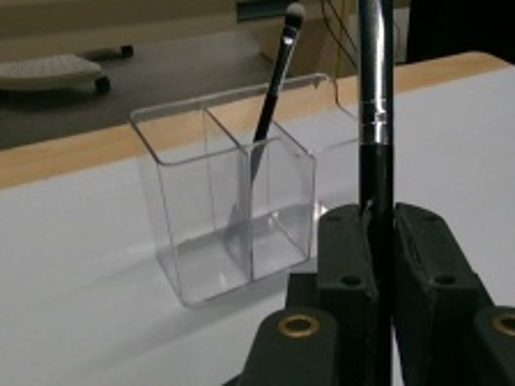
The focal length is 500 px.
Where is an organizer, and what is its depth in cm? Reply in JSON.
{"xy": [233, 224], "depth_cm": 27.3}
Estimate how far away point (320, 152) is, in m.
0.28
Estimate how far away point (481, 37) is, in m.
1.57
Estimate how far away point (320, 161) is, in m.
0.28
